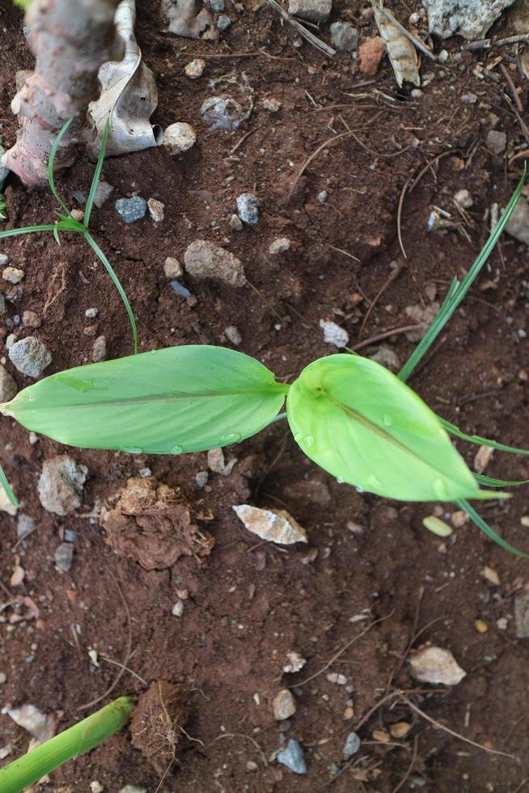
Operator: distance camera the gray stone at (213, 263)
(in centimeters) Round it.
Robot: 37 cm from the camera.
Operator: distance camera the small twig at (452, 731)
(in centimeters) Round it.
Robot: 41 cm from the camera.
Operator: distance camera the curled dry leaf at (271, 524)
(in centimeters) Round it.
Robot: 38 cm from the camera.
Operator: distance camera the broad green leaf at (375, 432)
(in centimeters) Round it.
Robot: 28 cm from the camera.
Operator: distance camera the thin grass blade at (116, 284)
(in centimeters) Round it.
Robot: 34 cm from the camera.
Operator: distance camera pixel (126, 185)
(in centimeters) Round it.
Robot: 38 cm from the camera.
